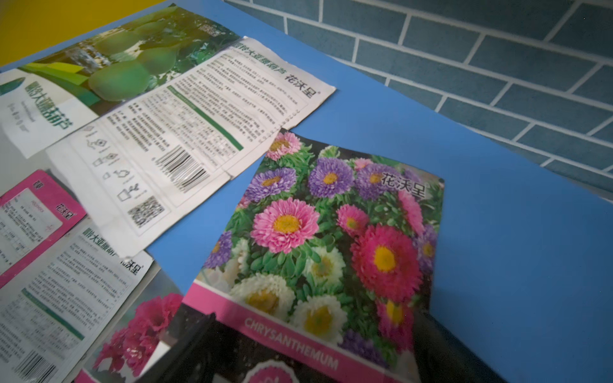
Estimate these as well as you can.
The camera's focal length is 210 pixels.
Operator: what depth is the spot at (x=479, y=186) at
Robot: approximately 6 inches
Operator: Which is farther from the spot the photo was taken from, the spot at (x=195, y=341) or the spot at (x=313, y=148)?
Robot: the spot at (x=313, y=148)
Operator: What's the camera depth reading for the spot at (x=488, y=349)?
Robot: approximately 4 inches
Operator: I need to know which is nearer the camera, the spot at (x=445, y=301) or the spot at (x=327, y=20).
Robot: the spot at (x=445, y=301)
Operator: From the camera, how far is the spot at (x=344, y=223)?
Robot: approximately 5 inches
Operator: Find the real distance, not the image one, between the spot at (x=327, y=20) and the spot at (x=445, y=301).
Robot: approximately 15 inches
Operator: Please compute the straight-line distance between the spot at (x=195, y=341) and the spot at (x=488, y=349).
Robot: approximately 5 inches
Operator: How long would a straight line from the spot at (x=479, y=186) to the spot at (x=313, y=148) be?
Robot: approximately 4 inches
